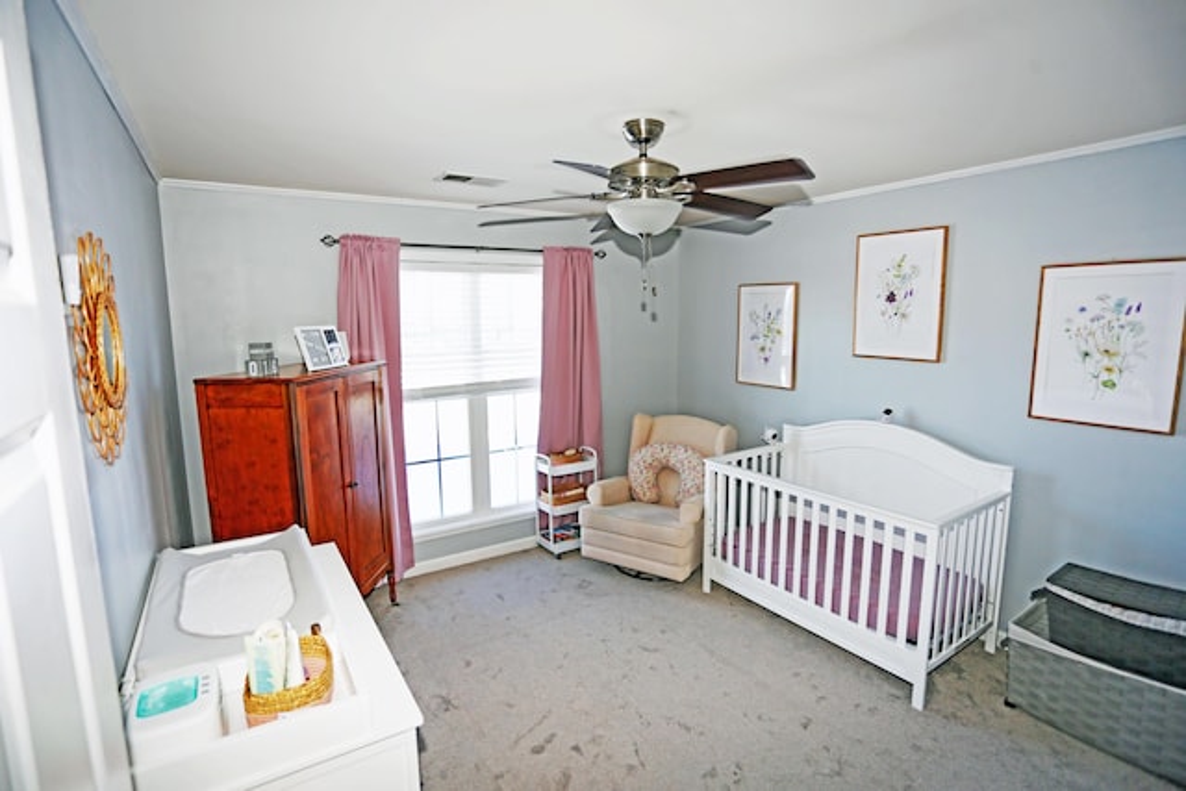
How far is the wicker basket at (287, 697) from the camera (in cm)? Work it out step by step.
Edges: (246, 723), (332, 654)
Real span ≈ 25.2 cm
Apparent span = √((332 − 246)² + (723 − 654)²) = 110 px
Focal length ≈ 580 px
Depth = focal length × real span ÷ apparent span = 580 × 25.2 ÷ 110 = 132.9 cm
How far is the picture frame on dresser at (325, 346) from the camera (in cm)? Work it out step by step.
Edges: (298, 348), (348, 348)
Real span ≈ 25.0 cm
Apparent span = 348 − 298 = 50 px
Depth = focal length × real span ÷ apparent span = 580 × 25.0 ÷ 50 = 290.0 cm
